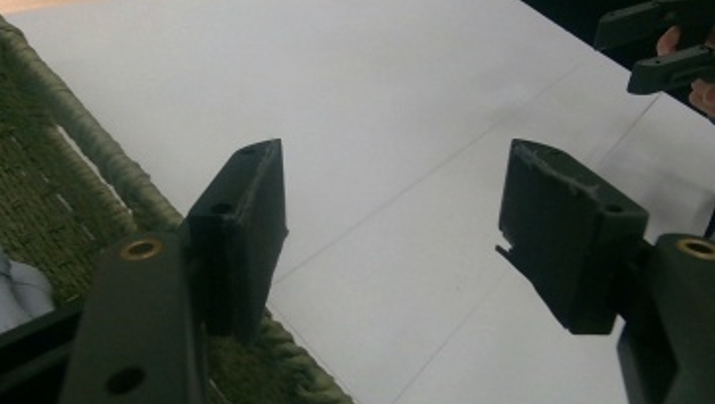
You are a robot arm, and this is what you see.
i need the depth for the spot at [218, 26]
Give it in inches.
Approximately 15.3 in
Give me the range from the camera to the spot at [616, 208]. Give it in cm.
Approximately 7.9 cm
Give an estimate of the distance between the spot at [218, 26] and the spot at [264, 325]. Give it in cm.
Approximately 35.3 cm
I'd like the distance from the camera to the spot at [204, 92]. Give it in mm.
Approximately 333 mm
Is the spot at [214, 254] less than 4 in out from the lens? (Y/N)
Y
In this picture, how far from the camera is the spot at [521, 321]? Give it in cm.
Approximately 27.6 cm
